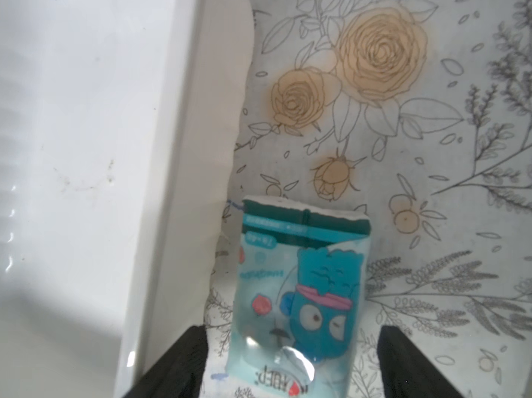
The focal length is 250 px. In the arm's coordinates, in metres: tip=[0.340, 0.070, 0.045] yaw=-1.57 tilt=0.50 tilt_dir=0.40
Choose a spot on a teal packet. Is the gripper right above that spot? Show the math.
Teal packet: pixel (297, 283)
Going straight down, the gripper lands at: (294, 336)
Offset right in the picture ≈ 0.001 m
Offset up in the picture ≈ 0.019 m
Picture right, in the arm's axes = (cos(yaw), sin(yaw)) = (cos(-1.57), sin(-1.57)) = (0.001, -1.000)
Picture up, in the arm's axes = (-sin(yaw), cos(yaw)) = (1.000, 0.001)
Move = offset right × picture right + offset up × picture up = 0.001 × (0.001, -1.000) + 0.019 × (1.000, 0.001) = (0.019, -0.001) m
Goal = tip + move = (0.340, 0.070) + (0.019, -0.001) = (0.359, 0.069) m
Distance to move = √(0.019² + (-0.001)²) = 0.019 m
Lined up (within 0.02 m)? 0.019 < 0.02, so yes
